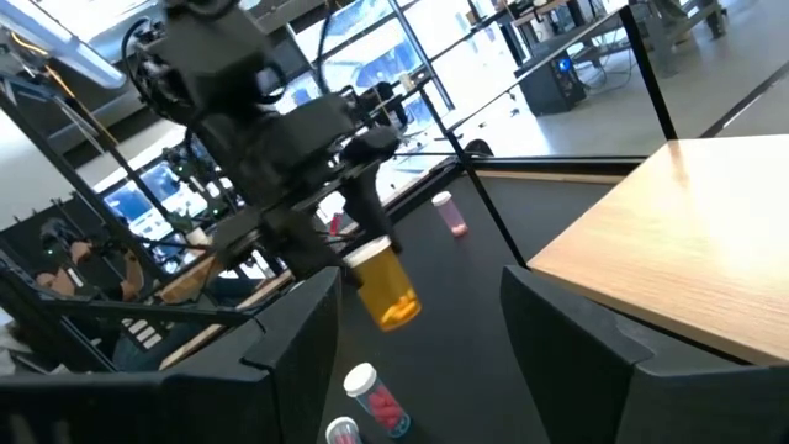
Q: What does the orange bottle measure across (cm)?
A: Just about 3.9 cm.
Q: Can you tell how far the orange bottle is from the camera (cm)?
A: Estimated at 31.0 cm.
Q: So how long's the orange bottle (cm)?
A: That's around 6.8 cm.
